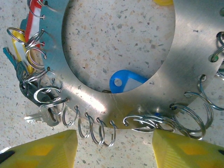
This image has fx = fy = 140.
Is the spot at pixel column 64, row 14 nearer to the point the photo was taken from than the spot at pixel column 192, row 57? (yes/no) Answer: No
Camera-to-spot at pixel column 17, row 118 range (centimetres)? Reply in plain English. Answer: Approximately 16.4 cm.
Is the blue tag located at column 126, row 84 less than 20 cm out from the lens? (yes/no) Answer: Yes
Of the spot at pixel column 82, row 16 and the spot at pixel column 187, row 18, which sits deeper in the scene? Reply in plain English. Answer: My answer is the spot at pixel column 82, row 16.
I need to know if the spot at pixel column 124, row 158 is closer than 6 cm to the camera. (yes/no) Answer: No
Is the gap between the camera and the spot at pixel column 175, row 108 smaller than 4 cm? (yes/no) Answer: No
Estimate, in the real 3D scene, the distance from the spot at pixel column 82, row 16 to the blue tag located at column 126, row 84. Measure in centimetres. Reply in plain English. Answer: Around 6.6 cm, point to point.
